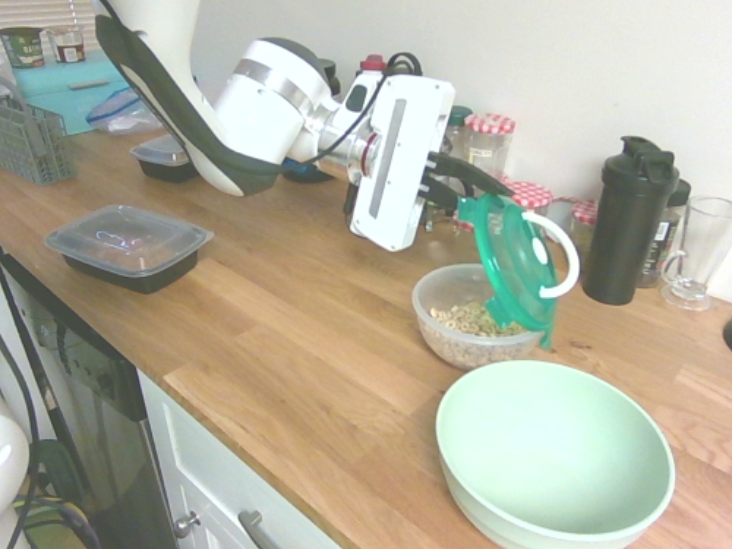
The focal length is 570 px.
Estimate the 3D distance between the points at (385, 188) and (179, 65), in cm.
27.0
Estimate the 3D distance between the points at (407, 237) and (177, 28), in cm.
34.1
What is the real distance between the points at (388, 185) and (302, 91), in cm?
14.1
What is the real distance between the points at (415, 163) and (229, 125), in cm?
20.4
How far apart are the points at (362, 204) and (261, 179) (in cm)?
13.3
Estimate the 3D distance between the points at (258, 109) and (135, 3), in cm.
18.2
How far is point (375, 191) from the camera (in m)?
0.676
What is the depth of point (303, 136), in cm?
68.2
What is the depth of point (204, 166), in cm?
59.7
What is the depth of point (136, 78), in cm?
48.6
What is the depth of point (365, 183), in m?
0.678
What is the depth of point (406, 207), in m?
0.656
